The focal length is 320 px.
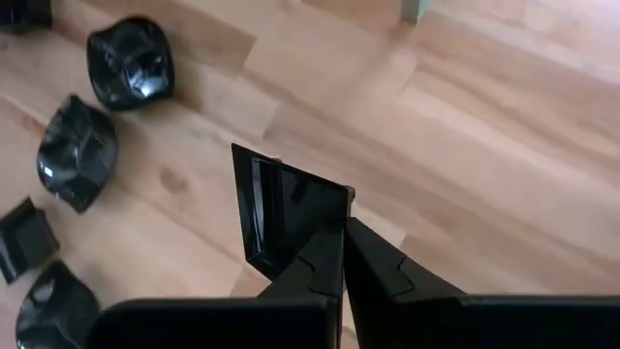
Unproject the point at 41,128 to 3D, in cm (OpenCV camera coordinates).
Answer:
(-28.5, -4.9, 32.3)

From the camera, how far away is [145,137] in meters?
0.295

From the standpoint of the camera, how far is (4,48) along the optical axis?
1.124 feet

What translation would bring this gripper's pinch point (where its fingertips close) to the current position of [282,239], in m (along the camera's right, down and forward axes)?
(-0.023, 0.007, 0.015)

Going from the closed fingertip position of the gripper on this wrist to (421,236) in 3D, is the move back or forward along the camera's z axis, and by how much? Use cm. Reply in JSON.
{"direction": "forward", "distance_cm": 13.0}

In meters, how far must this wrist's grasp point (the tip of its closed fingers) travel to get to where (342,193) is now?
0.012

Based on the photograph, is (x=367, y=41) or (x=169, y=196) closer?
(x=367, y=41)

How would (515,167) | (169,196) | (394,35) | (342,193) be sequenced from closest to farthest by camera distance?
(342,193) → (515,167) → (394,35) → (169,196)

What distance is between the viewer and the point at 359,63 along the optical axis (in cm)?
26.1

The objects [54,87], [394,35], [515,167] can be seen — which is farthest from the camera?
[54,87]

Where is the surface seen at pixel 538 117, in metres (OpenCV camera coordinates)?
(0.171, -0.044, 0.236)

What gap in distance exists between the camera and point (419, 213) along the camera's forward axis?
0.241 metres

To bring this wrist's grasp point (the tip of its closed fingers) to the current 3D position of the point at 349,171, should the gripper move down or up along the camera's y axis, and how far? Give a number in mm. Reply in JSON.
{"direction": "up", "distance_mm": 22}

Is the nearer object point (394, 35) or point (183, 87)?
point (394, 35)

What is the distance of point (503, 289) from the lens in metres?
0.225

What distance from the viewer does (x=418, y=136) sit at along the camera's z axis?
24.7 centimetres

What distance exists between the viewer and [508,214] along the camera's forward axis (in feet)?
0.752

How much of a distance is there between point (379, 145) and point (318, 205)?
15.1 cm

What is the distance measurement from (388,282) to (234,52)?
0.900 feet

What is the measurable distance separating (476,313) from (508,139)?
0.243 meters

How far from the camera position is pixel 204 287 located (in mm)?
269

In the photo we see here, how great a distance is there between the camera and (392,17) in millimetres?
259

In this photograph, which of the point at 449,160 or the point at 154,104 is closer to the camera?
the point at 449,160

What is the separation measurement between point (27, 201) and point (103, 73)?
0.153 meters

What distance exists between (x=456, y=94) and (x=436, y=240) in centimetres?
11.5

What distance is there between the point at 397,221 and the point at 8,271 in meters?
0.369

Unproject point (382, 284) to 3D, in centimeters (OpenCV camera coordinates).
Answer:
(1.4, 2.2, 6.2)
